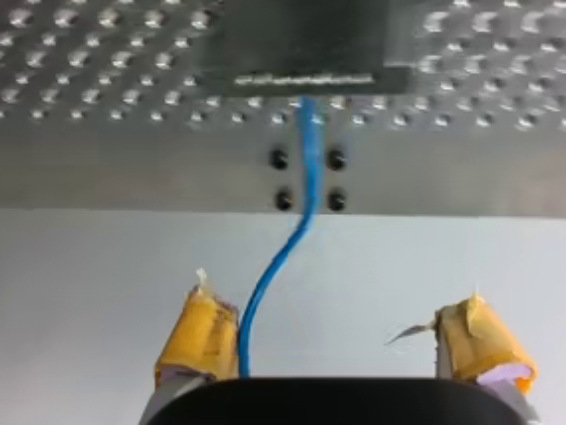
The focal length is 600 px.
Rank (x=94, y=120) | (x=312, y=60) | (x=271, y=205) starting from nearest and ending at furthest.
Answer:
1. (x=312, y=60)
2. (x=94, y=120)
3. (x=271, y=205)

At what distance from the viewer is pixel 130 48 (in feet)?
0.92

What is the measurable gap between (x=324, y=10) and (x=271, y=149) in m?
0.08

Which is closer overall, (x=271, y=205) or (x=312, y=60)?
(x=312, y=60)

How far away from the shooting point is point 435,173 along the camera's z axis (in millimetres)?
315

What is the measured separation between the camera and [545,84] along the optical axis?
0.27 metres

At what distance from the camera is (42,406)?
0.67 meters

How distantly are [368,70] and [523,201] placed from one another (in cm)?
12.1

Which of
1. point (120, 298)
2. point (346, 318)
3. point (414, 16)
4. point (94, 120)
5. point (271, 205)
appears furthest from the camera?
point (120, 298)

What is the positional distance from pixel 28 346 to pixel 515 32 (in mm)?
642

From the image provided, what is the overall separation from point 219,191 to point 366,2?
0.449ft

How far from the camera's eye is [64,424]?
26.05 inches

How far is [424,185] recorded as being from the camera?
32.2cm

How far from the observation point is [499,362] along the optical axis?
10.6 cm

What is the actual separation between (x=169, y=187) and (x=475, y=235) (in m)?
0.51

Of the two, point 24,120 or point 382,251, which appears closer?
point 24,120

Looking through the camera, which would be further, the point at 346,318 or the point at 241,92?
the point at 346,318

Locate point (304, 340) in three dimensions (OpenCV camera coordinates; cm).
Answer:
(2.4, 14.2, 65.8)

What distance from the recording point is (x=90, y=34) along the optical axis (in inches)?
10.96

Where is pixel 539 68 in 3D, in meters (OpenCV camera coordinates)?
(0.115, -0.065, 0.264)

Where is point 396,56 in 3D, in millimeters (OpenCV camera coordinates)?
(51, -70, 268)

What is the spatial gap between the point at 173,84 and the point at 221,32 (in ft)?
0.12

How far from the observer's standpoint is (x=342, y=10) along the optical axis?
0.26 meters
